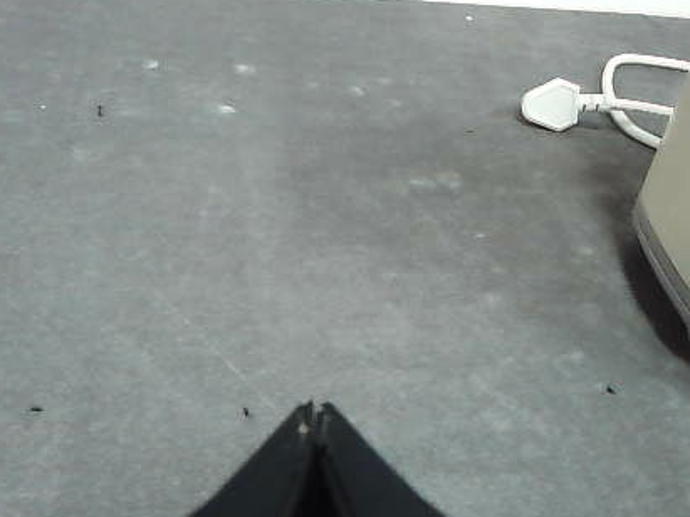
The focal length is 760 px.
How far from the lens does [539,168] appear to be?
0.463 metres

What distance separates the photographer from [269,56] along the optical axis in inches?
21.99

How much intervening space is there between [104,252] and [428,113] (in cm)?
25.5

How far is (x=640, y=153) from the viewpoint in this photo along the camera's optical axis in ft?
1.628

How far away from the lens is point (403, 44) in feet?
2.017

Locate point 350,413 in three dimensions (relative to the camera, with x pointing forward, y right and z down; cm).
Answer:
(27.7, 0.2, 5.7)

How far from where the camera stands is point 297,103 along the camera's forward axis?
497mm

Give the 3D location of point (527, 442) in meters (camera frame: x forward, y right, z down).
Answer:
(0.278, 0.066, 0.067)

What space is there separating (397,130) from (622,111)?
0.167m

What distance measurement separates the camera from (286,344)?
303mm

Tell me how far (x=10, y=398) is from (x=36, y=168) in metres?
0.165

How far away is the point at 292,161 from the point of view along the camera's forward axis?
0.430 metres

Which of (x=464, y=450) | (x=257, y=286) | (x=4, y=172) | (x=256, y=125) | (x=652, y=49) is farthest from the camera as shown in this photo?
(x=652, y=49)

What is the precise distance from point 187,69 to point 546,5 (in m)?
0.397

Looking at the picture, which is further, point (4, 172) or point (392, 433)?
point (4, 172)

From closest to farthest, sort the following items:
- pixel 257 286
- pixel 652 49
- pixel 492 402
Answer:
1. pixel 492 402
2. pixel 257 286
3. pixel 652 49

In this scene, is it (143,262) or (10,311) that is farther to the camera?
(143,262)

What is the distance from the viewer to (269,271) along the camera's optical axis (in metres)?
0.342

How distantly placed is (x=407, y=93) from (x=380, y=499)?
464 mm

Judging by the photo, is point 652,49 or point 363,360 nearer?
point 363,360

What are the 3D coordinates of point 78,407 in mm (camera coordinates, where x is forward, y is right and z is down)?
(263, -93, 52)

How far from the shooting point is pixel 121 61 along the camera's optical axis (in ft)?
1.703
